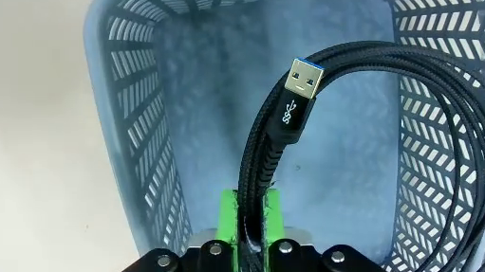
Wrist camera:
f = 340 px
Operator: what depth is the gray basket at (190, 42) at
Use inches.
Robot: It's 10.0 inches away.
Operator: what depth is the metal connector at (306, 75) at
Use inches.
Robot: It's 4.9 inches away.
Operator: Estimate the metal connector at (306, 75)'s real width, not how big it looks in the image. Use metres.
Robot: Close to 0.011 metres.
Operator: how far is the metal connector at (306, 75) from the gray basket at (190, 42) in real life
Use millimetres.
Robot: approx 150 millimetres
